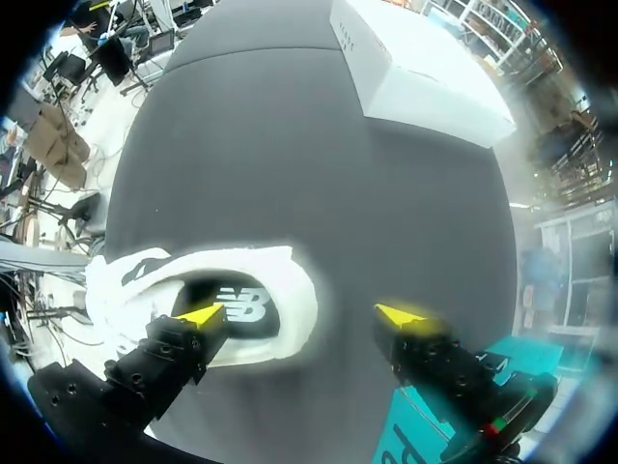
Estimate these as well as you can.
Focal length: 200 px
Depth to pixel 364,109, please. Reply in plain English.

The camera is separated from pixel 364,109 by 233 mm.

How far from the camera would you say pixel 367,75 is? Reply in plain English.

In camera coordinates, pixel 367,75 has a depth of 207 mm.

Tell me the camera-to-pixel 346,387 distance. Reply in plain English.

In this image, the depth of pixel 346,387 is roughly 188 mm.

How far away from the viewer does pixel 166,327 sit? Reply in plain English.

In this image, the depth of pixel 166,327 is roughly 64 mm.

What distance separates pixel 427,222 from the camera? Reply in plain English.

The camera sees pixel 427,222 at a depth of 221 mm.

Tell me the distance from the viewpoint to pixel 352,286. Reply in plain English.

The depth of pixel 352,286 is 206 mm.

